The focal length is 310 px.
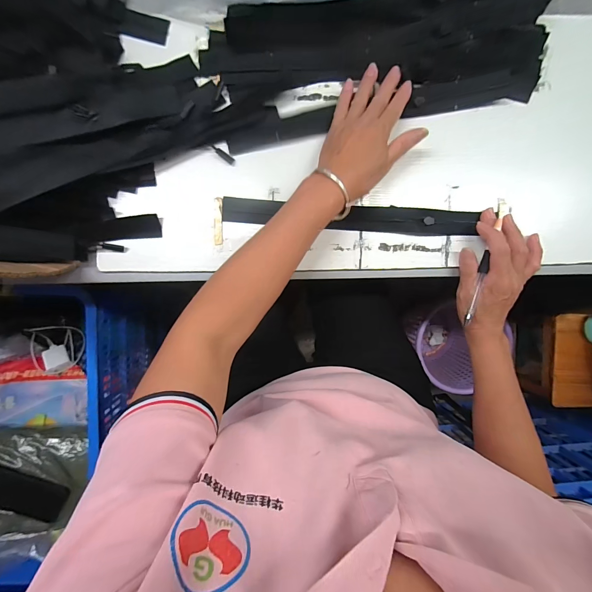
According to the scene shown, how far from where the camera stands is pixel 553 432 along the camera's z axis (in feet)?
2.834

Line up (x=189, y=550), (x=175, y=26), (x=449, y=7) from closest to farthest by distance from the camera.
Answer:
(x=189, y=550), (x=449, y=7), (x=175, y=26)

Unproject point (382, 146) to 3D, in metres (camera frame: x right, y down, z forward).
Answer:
(0.095, -0.165, 0.341)

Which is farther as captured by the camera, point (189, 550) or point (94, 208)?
point (94, 208)

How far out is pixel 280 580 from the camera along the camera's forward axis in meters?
0.163

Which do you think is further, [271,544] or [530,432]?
[530,432]

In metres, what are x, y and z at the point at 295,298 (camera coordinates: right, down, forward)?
(-0.001, 0.005, 0.583)

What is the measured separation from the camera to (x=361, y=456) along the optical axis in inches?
10.80

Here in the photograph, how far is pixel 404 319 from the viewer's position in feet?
3.332

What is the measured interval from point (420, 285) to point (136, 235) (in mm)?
855

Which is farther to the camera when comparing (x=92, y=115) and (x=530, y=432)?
(x=530, y=432)

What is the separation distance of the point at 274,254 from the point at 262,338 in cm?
31.4

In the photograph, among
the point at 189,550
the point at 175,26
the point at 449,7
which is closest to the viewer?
the point at 189,550

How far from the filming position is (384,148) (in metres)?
0.342

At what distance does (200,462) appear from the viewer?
0.215m

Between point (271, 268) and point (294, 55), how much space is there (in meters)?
0.275

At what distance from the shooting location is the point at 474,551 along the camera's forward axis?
190 mm

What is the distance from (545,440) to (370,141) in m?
0.950

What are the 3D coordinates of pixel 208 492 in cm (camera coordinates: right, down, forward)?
(-5.5, 12.3, 19.5)

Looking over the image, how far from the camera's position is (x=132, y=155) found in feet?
1.201

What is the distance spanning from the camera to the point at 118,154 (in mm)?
361

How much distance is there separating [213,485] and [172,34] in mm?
490

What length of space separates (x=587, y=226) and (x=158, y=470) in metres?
0.618
